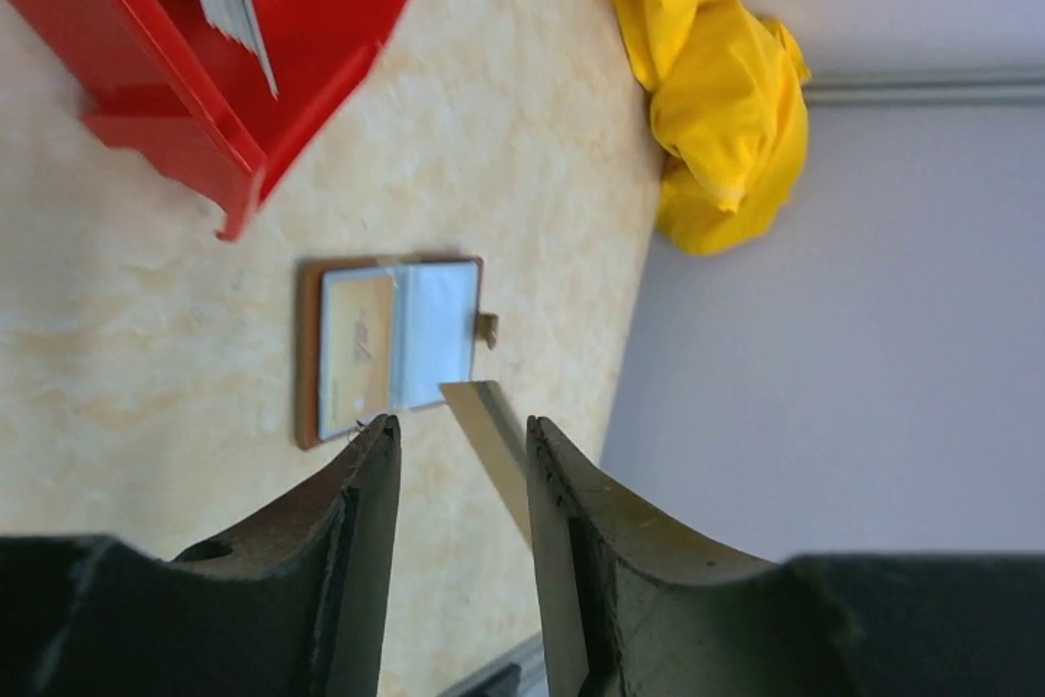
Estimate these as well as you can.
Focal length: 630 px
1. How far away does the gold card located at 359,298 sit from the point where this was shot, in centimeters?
35.4 centimeters
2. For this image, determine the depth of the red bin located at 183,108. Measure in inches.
7.4 inches
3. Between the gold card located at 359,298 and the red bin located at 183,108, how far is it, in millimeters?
174 millimeters
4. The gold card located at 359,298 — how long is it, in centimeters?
8.9 centimeters
